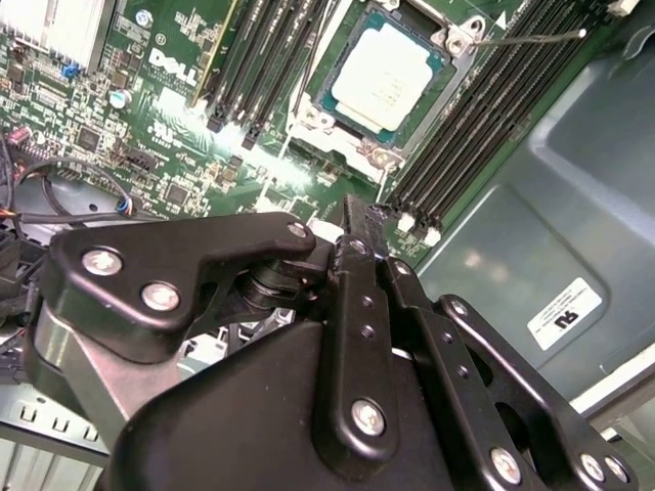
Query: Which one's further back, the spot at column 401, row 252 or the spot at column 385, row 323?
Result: spot at column 401, row 252
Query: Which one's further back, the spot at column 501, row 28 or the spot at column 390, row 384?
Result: spot at column 501, row 28
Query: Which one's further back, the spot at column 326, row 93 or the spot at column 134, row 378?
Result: spot at column 326, row 93
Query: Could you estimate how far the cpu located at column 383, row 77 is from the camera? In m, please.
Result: 0.21
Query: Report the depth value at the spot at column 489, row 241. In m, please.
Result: 0.23
